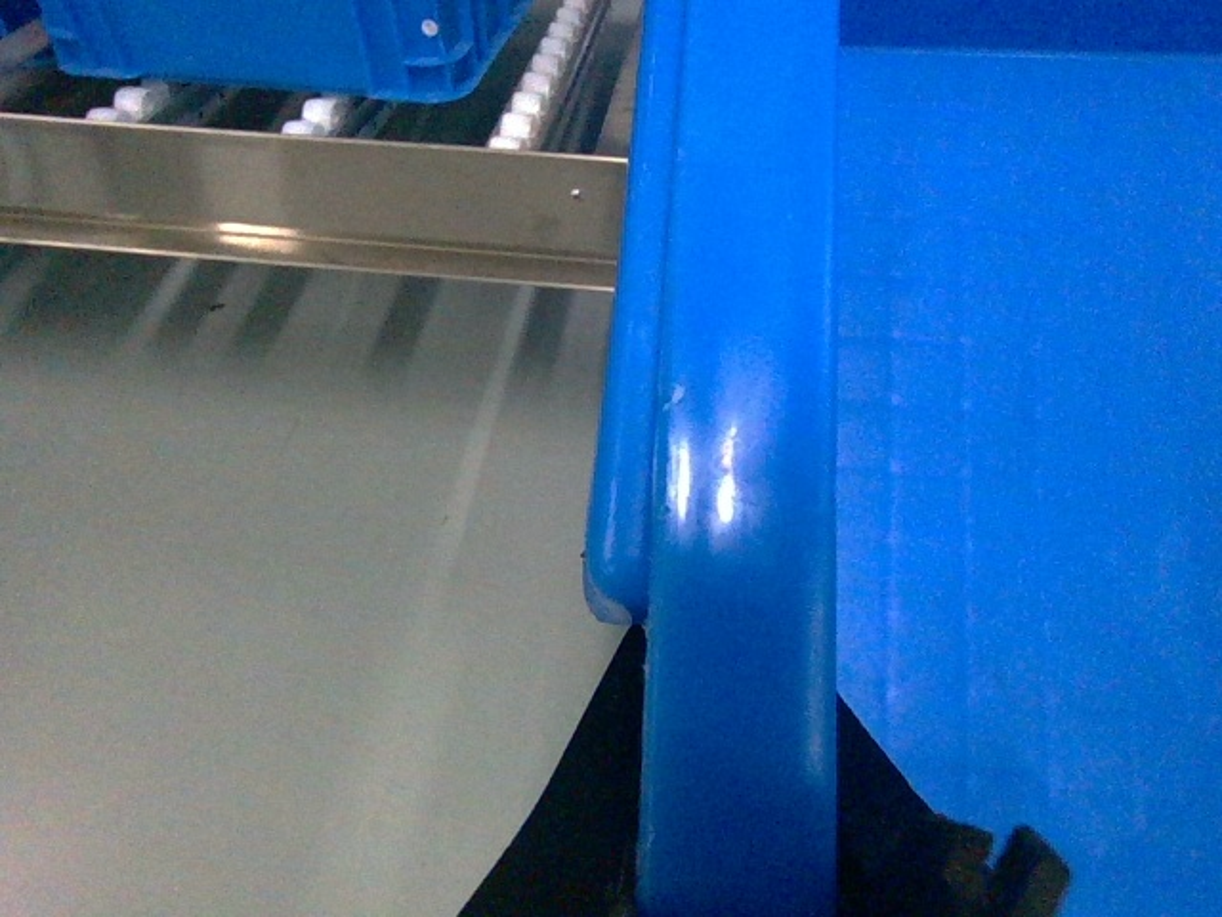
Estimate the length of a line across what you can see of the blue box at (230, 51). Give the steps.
Physical span ≈ 32.8 cm
Opposite edges: (56, 51), (497, 51)
Span in the image = 497 - 56 = 441 px
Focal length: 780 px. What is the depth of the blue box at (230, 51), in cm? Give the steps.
Distance from the camera = focal length × physical span / span in the image = 780 × 32.8 / 441 = 58.0 cm
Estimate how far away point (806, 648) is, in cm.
6.5
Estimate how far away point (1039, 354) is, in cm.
23.3
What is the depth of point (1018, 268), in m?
0.24
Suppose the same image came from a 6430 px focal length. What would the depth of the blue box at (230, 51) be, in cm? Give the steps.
Distance from the camera = focal length × physical span / span in the image = 6430 × 32.8 / 441 = 478.2 cm
